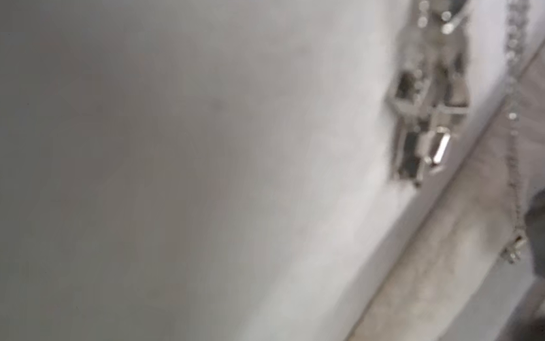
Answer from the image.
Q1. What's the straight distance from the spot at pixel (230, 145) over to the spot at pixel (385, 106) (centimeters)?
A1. Around 2.8 centimeters

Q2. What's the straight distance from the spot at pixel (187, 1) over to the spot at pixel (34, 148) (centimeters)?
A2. Around 1.6 centimeters

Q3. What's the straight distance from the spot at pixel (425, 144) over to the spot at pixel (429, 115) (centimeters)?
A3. Around 0.8 centimeters

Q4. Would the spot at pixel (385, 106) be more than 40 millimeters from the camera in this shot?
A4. Yes

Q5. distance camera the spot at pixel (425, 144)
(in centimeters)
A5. Around 7.8 centimeters

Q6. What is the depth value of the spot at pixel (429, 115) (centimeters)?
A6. Around 7.2 centimeters

